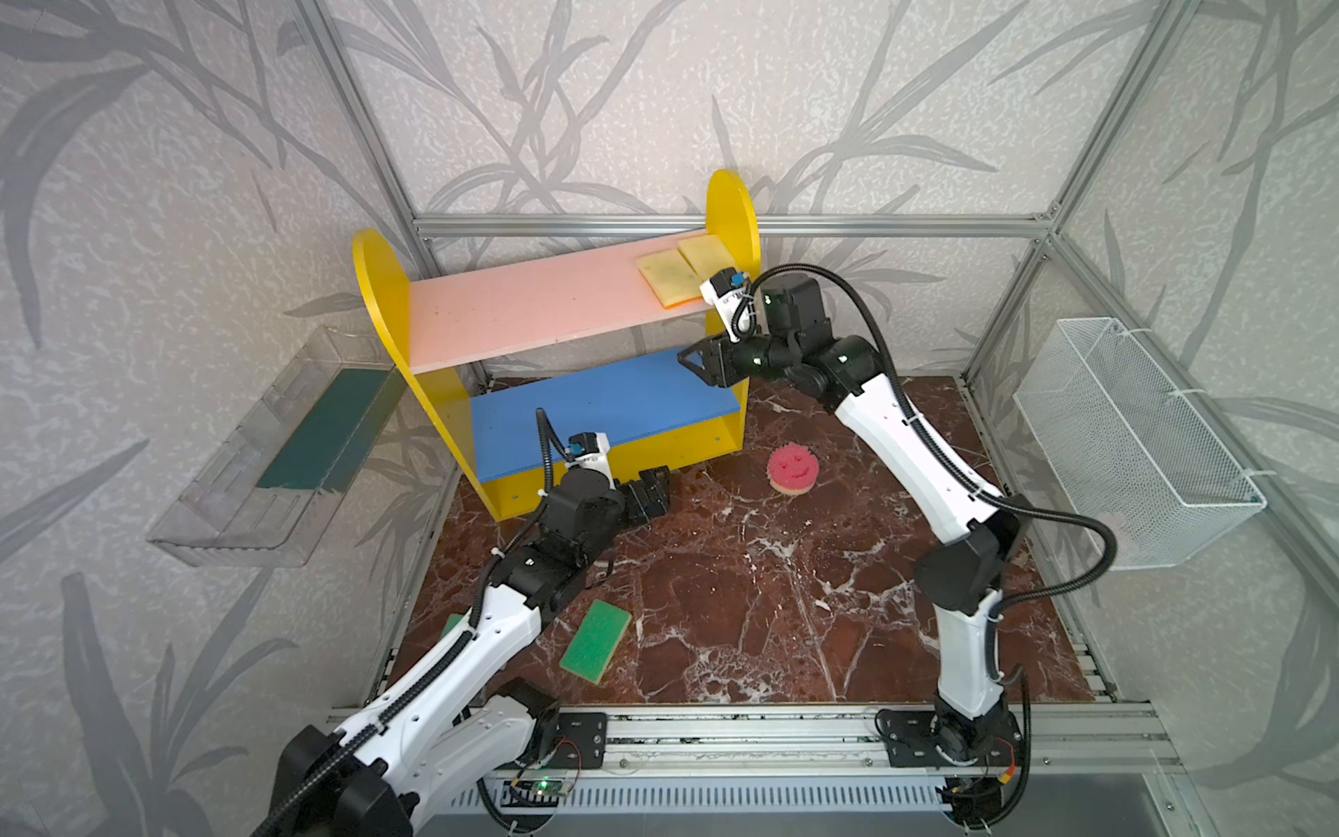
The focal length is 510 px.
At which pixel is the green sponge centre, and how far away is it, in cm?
(588, 653), 81.9 cm
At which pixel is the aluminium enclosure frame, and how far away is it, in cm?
(501, 226), 95.4 cm
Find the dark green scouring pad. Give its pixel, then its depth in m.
(344, 430), 0.652 m
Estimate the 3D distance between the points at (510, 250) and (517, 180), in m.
0.15
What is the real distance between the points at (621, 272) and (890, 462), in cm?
50.4
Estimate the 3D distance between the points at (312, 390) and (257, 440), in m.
0.11
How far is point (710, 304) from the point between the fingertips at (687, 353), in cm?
10.1
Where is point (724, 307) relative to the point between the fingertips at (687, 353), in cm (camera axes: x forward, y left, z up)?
-8.5, -5.0, 5.0
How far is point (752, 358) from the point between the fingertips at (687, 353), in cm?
13.4
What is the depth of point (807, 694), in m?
0.80
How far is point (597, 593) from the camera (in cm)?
89.7
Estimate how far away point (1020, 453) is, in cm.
111.8
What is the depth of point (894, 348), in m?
1.24
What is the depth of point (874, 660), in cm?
83.1
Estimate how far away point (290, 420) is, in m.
0.70
